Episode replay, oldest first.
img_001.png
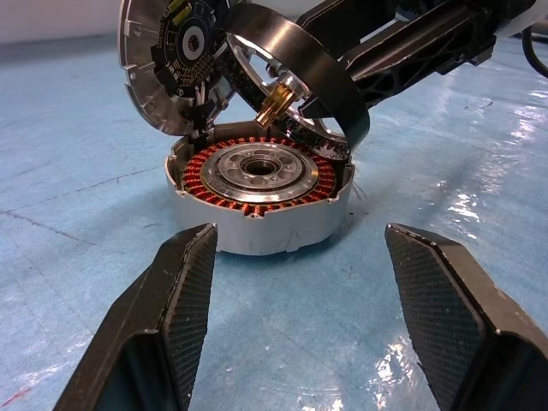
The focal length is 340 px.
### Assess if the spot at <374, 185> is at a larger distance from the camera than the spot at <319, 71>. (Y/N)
Y

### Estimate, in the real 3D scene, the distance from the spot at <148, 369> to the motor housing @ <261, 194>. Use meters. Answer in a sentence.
A string stretched from the spot at <148, 369> to the motor housing @ <261, 194> would measure 0.097 m.

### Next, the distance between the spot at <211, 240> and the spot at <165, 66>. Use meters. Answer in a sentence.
The actual distance between the spot at <211, 240> and the spot at <165, 66> is close to 0.097 m.

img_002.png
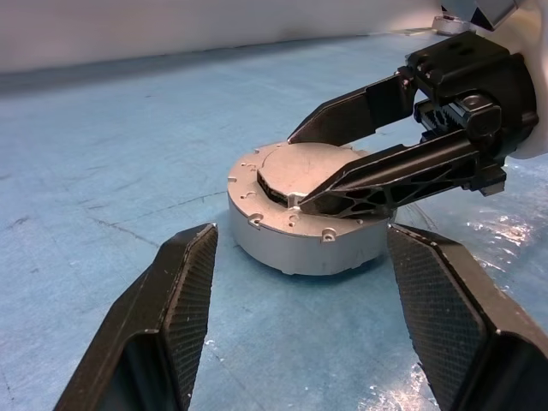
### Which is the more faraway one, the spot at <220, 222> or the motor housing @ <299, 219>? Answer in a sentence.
Of the spot at <220, 222> and the motor housing @ <299, 219>, the more remote from the camera is the spot at <220, 222>.

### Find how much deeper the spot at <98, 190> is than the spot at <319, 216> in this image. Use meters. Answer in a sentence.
Subtracting the depth of the spot at <319, 216> from that of the spot at <98, 190> gives 0.077 m.

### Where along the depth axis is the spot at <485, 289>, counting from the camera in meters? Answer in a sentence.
From where the picture was taken, the spot at <485, 289> is about 0.067 m away.

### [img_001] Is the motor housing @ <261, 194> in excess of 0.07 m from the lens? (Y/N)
Y

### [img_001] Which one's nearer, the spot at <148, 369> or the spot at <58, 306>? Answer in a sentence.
The nearer to the camera, of the spot at <148, 369> and the spot at <58, 306>, is the spot at <148, 369>.

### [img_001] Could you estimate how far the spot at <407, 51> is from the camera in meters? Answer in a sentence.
Looking through the camera, the spot at <407, 51> is about 0.119 m away.

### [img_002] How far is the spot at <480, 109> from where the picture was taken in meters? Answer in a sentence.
Seen from the camera, the spot at <480, 109> lies at a depth of 0.130 m.

